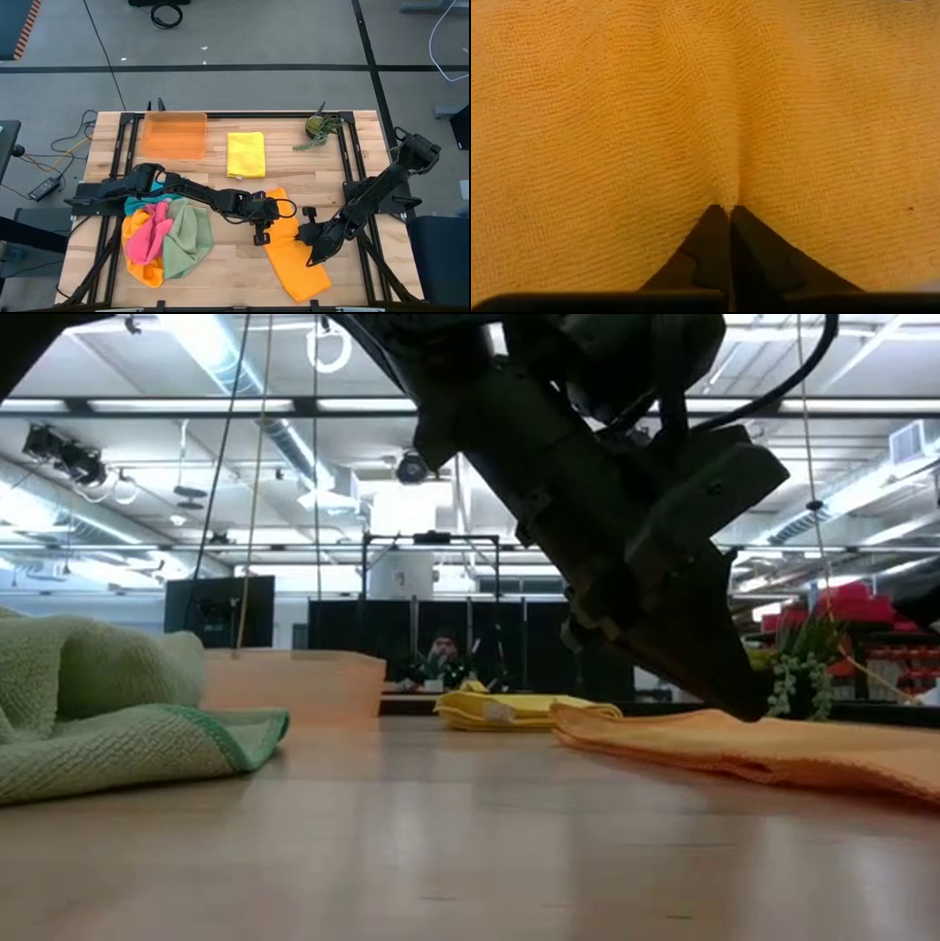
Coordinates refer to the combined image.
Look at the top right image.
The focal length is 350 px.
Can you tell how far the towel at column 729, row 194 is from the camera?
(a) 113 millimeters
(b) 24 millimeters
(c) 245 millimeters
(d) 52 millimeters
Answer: (a)
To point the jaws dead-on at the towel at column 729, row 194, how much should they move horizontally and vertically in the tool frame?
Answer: left: 1 millimeter, up: 5 millimeters
